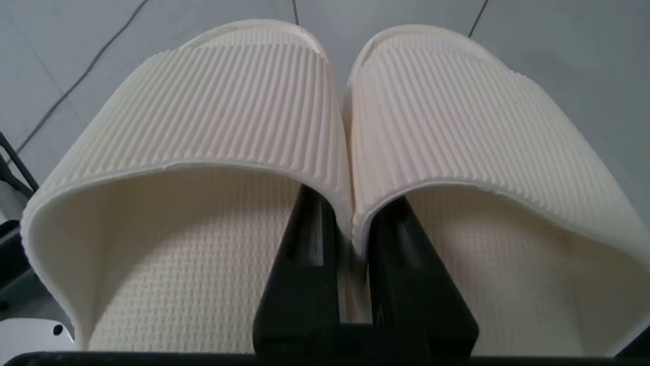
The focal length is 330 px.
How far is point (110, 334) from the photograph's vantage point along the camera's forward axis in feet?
0.365

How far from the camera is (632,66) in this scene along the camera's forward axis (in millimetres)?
335

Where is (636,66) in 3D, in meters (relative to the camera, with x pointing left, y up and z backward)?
(-0.319, 0.116, -0.334)

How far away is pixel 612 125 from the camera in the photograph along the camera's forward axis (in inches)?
12.47

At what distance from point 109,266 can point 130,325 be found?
3.2 cm

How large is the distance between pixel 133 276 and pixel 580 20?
471 mm

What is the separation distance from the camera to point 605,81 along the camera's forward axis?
33.3 centimetres

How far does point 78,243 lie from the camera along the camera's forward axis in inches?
4.65

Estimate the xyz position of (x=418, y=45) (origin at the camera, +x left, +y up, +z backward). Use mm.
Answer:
(-47, 66, -161)

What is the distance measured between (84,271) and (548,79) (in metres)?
0.413

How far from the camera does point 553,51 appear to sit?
352 millimetres

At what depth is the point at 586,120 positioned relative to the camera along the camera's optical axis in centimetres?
32.1

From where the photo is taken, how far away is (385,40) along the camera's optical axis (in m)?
0.168

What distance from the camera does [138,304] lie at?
112mm

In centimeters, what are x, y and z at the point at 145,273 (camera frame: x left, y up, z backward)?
(6.3, -3.3, -11.7)
